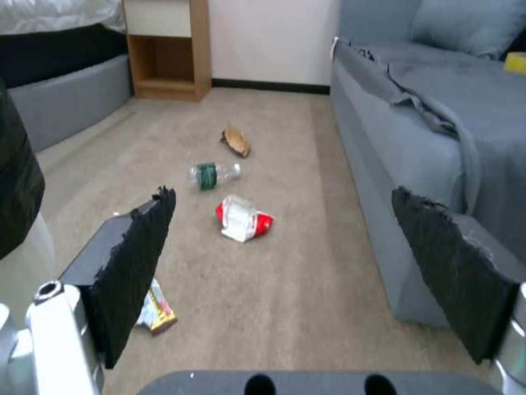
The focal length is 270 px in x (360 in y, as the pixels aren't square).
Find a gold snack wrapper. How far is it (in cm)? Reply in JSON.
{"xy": [158, 317], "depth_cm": 52.2}
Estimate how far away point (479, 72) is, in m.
0.710
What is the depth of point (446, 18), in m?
1.120
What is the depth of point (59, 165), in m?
0.985
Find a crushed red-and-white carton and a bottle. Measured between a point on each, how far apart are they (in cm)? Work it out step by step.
Crushed red-and-white carton: pixel (244, 223), depth ~ 72.0 cm
Bottle: pixel (205, 176), depth ~ 86.3 cm
Offset across the image ~ 17.0 cm
Depth offset = 86.3 - 72.0 = 14.3 cm
Distance = sqrt(offset across the image**2 + depth offset**2) = sqrt(17.0**2 + 14.3**2) = 22.2 cm
